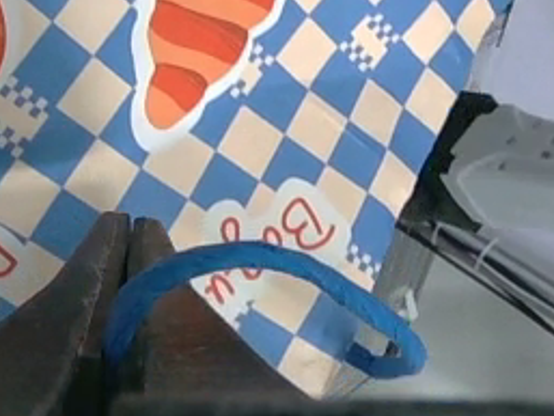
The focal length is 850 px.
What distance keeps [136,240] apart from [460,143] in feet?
1.421

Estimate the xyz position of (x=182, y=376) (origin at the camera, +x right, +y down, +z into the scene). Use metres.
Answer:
(-0.009, 0.016, 0.082)

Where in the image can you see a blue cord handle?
[231,255]

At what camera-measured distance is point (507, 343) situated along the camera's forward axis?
3.174 feet

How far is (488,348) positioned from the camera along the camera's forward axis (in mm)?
987

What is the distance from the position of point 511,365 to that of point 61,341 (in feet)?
3.096

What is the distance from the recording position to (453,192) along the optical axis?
1.787 ft

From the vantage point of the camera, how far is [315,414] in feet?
0.115

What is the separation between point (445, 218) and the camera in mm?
571

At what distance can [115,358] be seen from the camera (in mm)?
87

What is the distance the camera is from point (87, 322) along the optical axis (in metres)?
0.094

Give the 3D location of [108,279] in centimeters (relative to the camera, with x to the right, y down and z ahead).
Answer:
(-2.2, 0.9, 10.9)

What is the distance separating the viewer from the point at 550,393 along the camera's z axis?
960 millimetres
